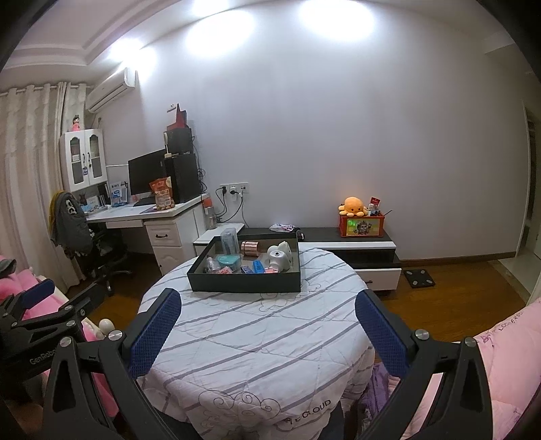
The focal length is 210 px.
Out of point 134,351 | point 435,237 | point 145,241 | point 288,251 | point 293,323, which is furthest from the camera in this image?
point 145,241

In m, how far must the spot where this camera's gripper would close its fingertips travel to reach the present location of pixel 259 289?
0.361

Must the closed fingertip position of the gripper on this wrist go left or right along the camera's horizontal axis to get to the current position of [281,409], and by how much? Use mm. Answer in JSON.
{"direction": "right", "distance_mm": 20}

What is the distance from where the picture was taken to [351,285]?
0.464 m

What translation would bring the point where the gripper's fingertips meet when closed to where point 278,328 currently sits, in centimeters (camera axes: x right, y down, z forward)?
(2.2, 14.7, 24.0)

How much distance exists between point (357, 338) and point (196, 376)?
0.282m

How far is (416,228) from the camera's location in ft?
4.863

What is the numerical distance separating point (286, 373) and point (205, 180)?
1.694m

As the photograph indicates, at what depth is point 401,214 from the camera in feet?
4.851

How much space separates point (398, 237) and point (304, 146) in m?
1.100

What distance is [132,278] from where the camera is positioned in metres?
1.823

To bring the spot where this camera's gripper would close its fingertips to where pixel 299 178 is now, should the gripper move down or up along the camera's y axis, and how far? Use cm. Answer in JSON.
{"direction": "up", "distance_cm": 45.1}

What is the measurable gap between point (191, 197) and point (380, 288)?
159.2 centimetres

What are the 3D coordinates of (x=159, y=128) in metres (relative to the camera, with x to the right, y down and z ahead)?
(-1.017, -0.982, 1.618)

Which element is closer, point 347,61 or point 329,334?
point 329,334

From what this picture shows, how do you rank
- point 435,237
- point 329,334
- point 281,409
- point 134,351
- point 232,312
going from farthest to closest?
point 435,237 → point 232,312 → point 329,334 → point 281,409 → point 134,351

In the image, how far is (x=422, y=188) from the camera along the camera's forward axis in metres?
1.357

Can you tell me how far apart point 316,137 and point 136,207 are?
165.2 centimetres

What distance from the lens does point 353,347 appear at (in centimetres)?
29.5

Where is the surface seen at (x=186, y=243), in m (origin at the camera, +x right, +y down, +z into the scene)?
(-0.582, 0.084, 1.434)

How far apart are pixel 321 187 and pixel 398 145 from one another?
741 mm

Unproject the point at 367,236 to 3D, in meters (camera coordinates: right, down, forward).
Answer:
(0.738, 0.033, 1.398)

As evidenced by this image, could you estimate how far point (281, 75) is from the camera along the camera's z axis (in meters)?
1.284

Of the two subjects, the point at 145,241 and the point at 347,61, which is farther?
the point at 145,241

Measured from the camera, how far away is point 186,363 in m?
0.292

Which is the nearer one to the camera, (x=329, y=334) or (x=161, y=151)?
(x=329, y=334)

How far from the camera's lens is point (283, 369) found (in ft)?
0.907
